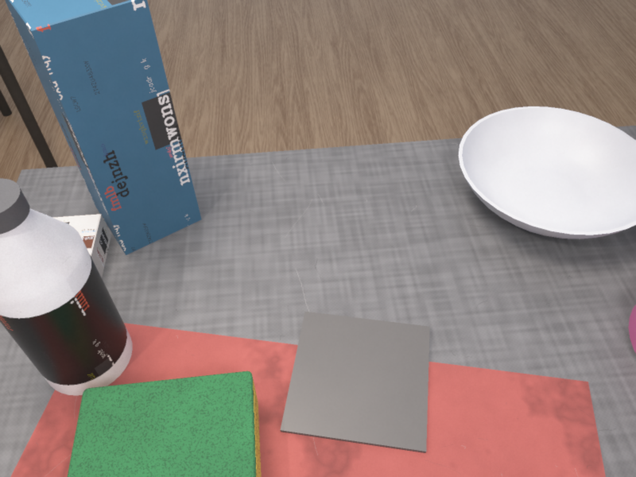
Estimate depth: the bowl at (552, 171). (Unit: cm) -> In camera coordinates, the bowl at (552, 171) has a depth of 53.4 cm.
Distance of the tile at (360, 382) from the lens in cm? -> The estimated depth of the tile at (360, 382) from the camera is 38.9 cm.
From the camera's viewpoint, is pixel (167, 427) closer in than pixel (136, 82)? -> Yes
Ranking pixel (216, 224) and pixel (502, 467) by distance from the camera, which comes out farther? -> Of pixel (216, 224) and pixel (502, 467), the more distant from the viewpoint is pixel (216, 224).
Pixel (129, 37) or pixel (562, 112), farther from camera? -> Depth comparison of pixel (129, 37) and pixel (562, 112): the farther is pixel (562, 112).
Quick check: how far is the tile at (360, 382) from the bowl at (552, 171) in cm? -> The estimated distance from the bowl at (552, 171) to the tile at (360, 382) is 29.4 cm.
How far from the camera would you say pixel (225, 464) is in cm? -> Pixel (225, 464) appears at a camera distance of 31.6 cm.
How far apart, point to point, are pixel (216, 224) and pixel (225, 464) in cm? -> The direct distance between pixel (216, 224) and pixel (225, 464) works out to 23.5 cm.
